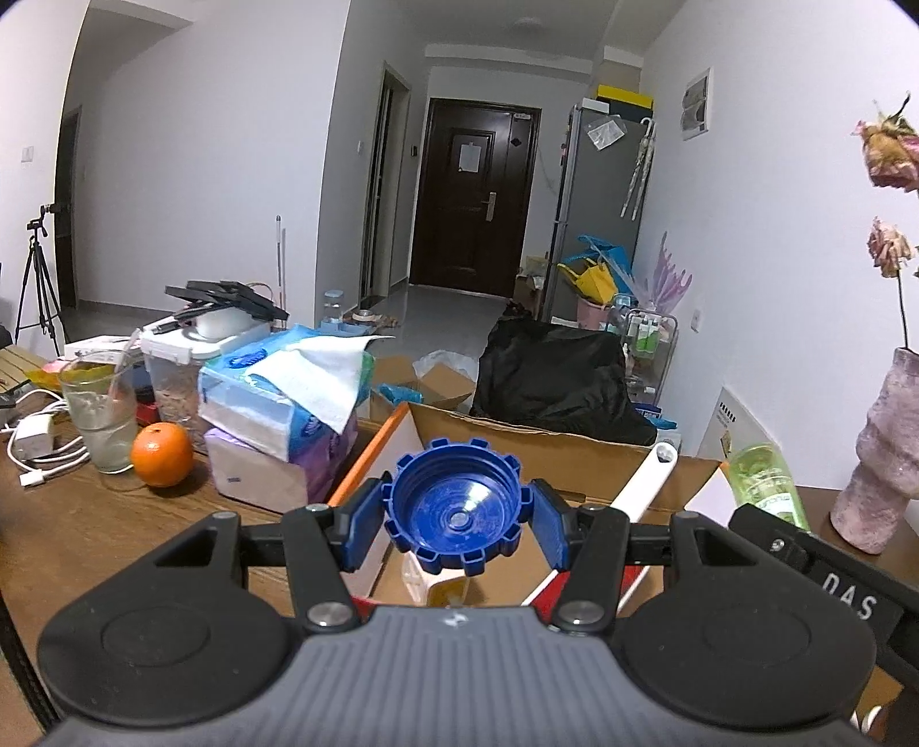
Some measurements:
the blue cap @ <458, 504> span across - 1.9 inches
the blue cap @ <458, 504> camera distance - 6.1 inches
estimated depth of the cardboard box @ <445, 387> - 72.5 inches
